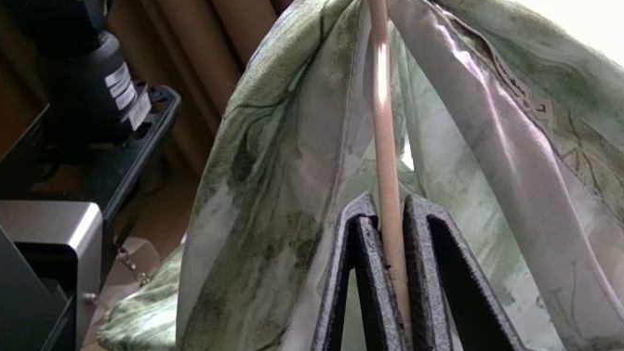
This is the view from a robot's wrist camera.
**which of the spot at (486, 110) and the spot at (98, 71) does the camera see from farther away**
The spot at (98, 71).

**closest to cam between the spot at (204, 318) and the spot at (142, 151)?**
The spot at (204, 318).

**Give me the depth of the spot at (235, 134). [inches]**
6.8 in.

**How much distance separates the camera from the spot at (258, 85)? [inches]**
6.7 in.

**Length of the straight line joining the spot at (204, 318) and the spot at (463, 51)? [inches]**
4.2 in.

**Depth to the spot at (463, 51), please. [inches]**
6.4 in.

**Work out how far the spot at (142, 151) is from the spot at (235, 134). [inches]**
18.5 in.

